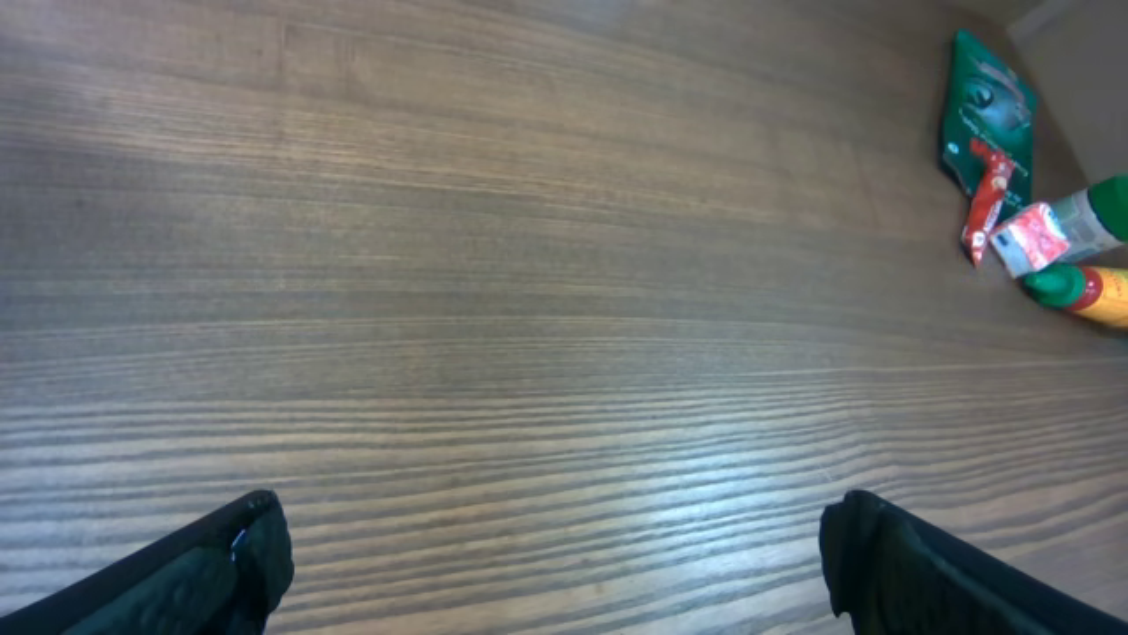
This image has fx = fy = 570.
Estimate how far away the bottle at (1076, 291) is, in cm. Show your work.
Physical size ≈ 4.2 cm
Edge pixels: (1074, 311), (1079, 267)
Size in the image = √((1079 − 1074)² + (311 − 267)²) = 44 px
Depth = focal length × physical size / size in the image = 570 × 4.2 / 44 = 54.4 cm
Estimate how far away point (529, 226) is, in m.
0.345
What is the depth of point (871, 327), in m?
0.442
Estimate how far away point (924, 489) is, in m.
0.402
